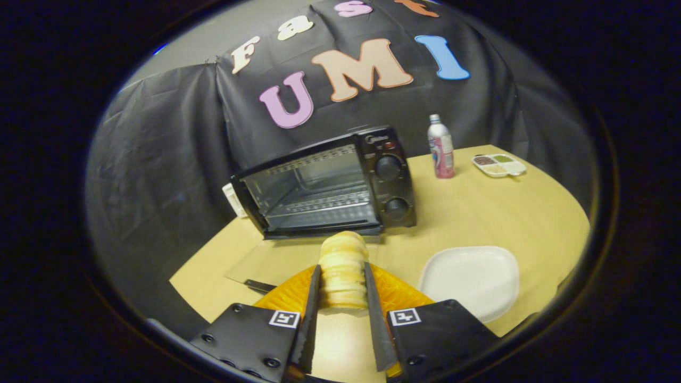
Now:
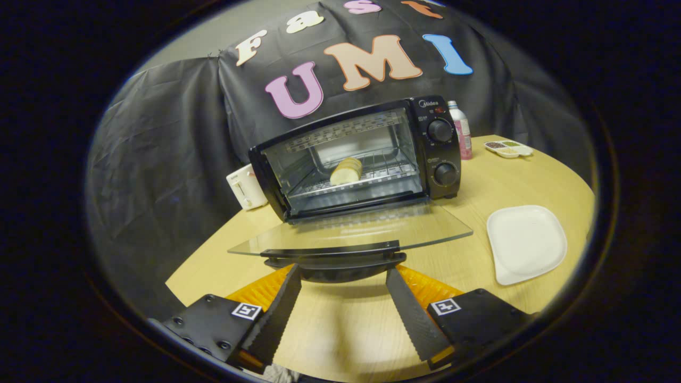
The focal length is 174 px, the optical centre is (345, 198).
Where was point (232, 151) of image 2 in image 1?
[231, 159]
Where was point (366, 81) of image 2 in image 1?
[353, 91]
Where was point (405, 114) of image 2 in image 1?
[354, 151]
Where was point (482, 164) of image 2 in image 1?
[461, 185]
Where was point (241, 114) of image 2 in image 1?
[238, 122]
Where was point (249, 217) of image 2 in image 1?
[243, 224]
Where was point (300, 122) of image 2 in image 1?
[293, 133]
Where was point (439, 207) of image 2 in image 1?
[394, 236]
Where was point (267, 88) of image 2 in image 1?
[261, 98]
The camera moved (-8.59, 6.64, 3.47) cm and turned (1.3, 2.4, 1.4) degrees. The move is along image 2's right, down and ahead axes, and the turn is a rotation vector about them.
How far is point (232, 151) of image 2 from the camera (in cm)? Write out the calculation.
Match in image 1: (231, 159)
Lens distortion: too large to triangulate
Depth ~ 81.4 cm
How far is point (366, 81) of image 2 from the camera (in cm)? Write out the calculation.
Match in image 1: (353, 91)
Lens distortion: too large to triangulate
Depth ~ 54.5 cm
